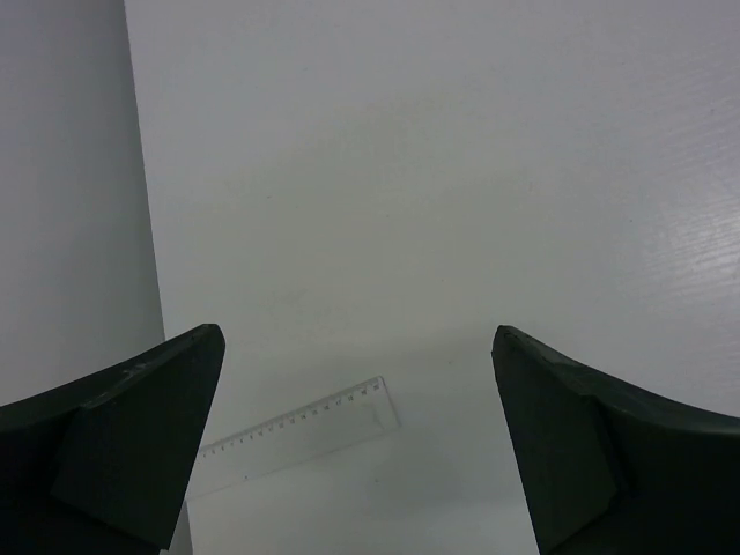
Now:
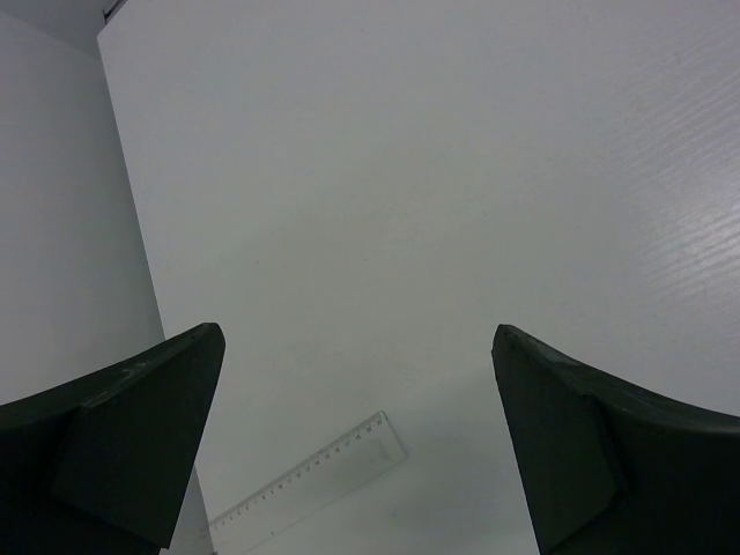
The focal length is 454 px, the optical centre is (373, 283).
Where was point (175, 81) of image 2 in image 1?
out of view
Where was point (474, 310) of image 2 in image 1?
[495, 288]
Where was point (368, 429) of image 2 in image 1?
[363, 392]
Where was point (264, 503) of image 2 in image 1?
[242, 447]
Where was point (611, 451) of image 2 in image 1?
on the gripper
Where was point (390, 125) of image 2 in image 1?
[435, 71]
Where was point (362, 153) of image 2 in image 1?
[399, 98]
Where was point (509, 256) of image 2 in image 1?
[543, 237]
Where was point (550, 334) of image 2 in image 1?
[573, 327]
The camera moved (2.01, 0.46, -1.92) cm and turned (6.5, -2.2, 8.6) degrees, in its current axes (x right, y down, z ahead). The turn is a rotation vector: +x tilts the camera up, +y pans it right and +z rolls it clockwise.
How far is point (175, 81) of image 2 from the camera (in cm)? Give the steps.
Same point in image 1: out of view, so can't triangulate
Depth ≈ 42.9 cm
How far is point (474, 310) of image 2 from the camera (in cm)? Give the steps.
Same point in image 1: (495, 288)
Lens distortion: small
Without the rotation = (495, 288) rotated by (-6.5, 2.2, -8.6) degrees = (518, 320)
Shift in x = 518 − 474 = 44 px
Pixels from centre = 518 − 373 = 145 px
Depth = (focal length × move right − pixels from centre × move ahead) / shift = (454 × 2.01 − 145 × (-1.92)) / 44 = (912.54 − (-278.4)) / 44 = 1190.94 / 44 = 27.1 cm
